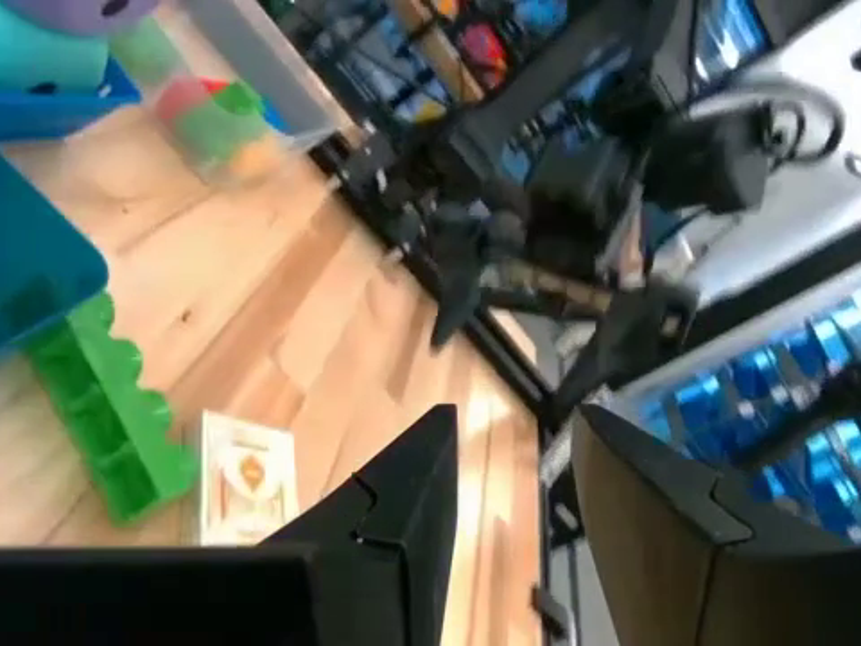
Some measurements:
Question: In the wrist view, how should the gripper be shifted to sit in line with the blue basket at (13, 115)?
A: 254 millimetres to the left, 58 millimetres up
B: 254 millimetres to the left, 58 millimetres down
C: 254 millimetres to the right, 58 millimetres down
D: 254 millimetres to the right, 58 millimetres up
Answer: A

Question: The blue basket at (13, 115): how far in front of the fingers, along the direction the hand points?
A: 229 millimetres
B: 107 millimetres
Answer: A

